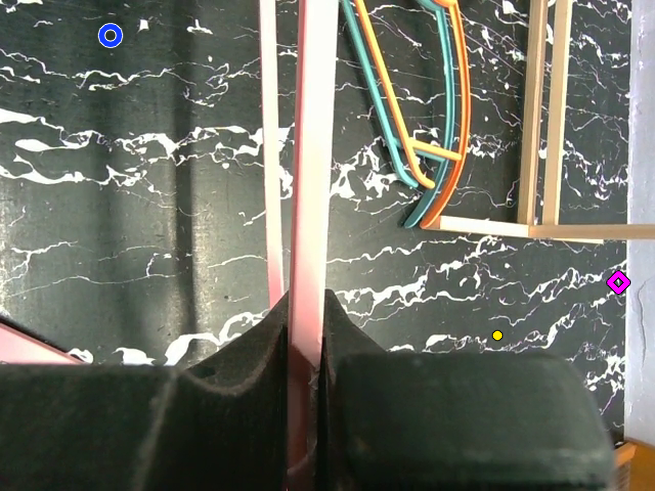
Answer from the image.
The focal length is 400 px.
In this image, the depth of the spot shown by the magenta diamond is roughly 548 mm.
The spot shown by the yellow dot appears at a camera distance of 429 mm.
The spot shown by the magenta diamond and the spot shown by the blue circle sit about 639 mm from each other.
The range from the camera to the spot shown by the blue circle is 242 mm.
